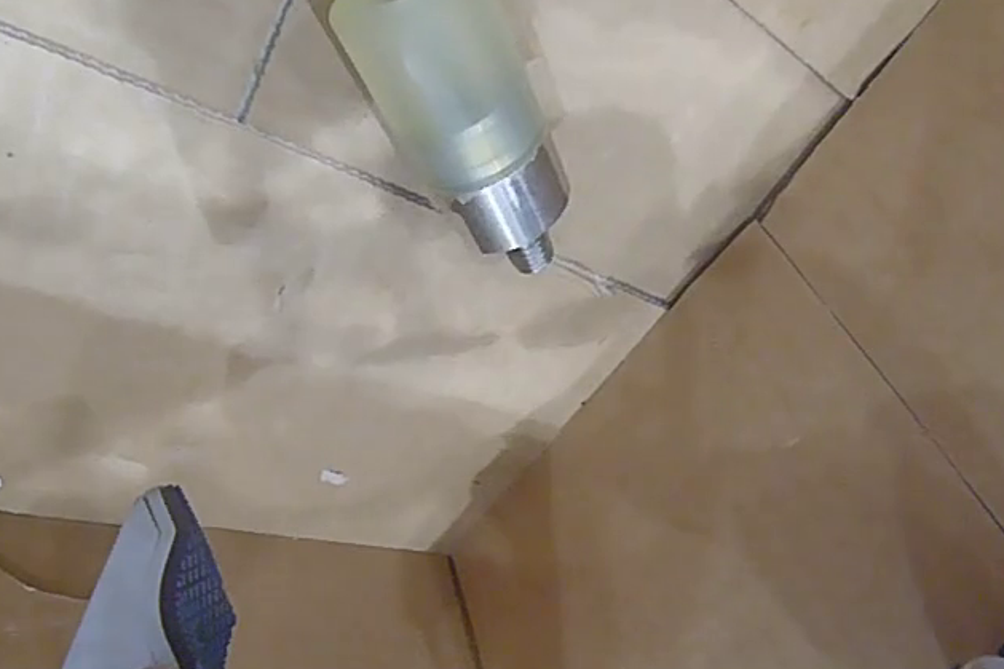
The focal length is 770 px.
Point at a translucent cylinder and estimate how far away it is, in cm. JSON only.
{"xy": [458, 85], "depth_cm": 11.7}
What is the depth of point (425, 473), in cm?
22.5
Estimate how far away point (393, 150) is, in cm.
14.7
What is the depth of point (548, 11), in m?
0.134
